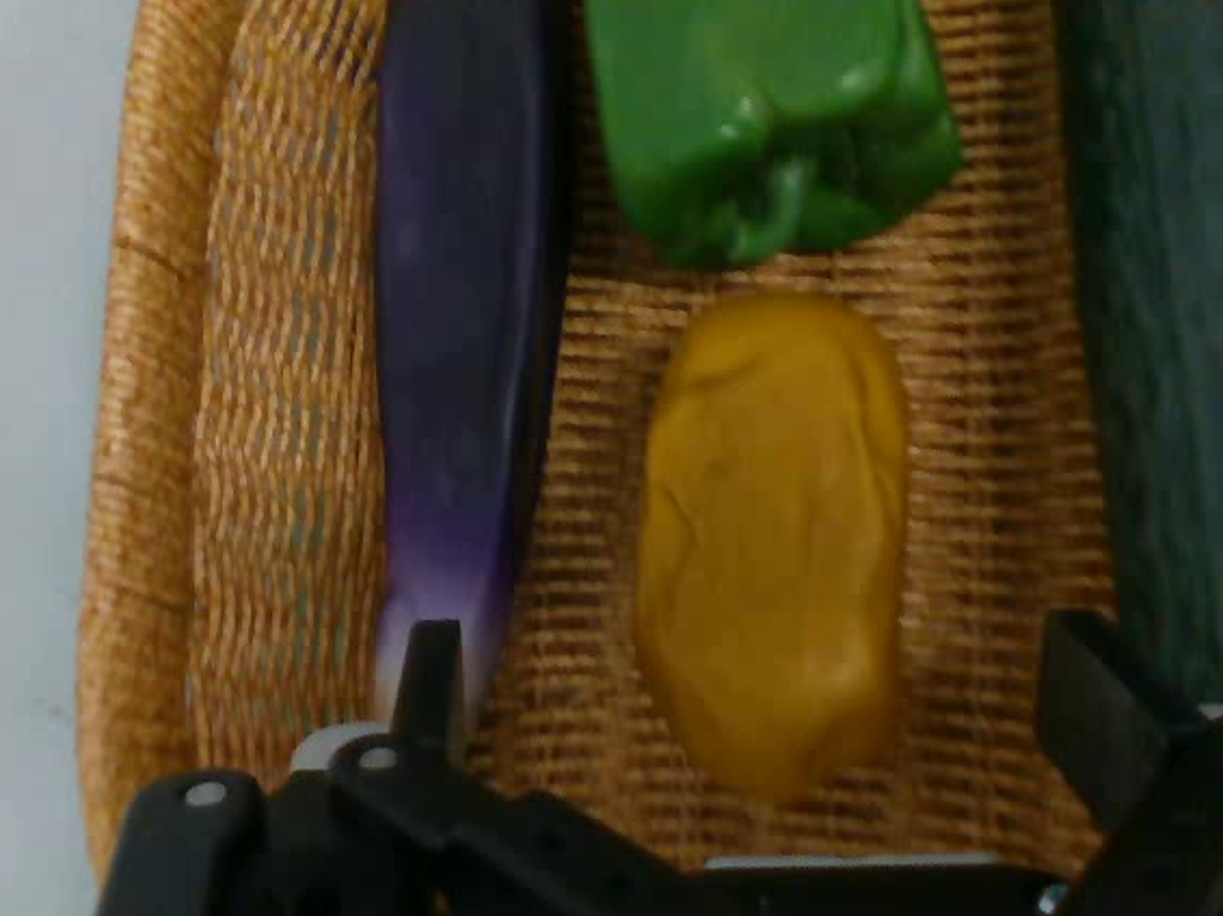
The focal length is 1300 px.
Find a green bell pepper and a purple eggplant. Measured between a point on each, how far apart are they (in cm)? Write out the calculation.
Green bell pepper: pixel (770, 100), depth: about 22.7 cm
Purple eggplant: pixel (469, 314), depth: about 25.9 cm
Gap across the image: about 6.2 cm
Depth gap = 25.9 - 22.7 = 3.2 cm
Total distance = sqrt(gap across the image^2 + depth gap^2) = sqrt(6.2^2 + 3.2^2) = 7.0 cm
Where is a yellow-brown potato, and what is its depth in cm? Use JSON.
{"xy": [774, 541], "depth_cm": 22.3}
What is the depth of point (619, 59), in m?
0.239
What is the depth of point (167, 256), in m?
0.255
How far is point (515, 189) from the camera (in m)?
0.259
